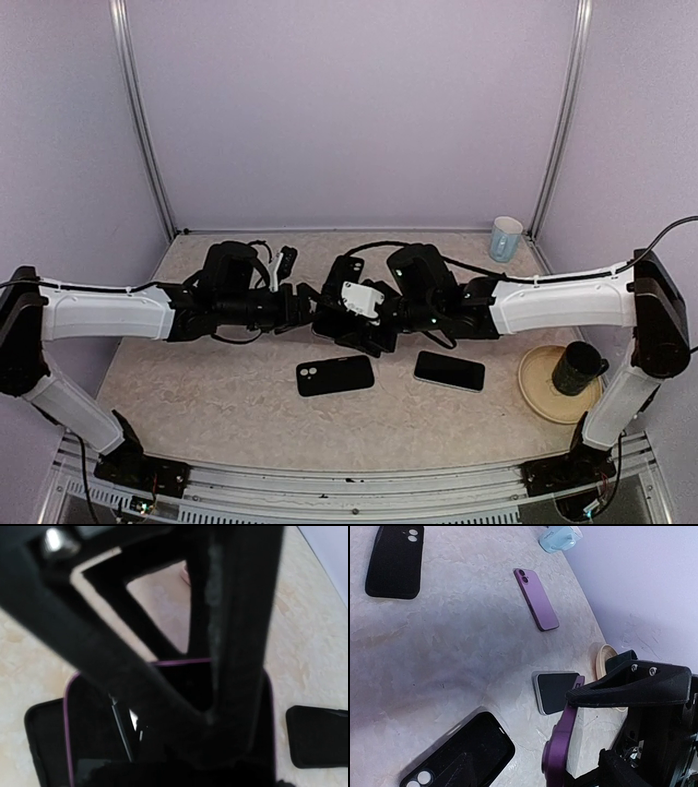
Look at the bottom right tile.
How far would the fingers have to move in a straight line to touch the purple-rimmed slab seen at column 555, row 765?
1.7 centimetres.
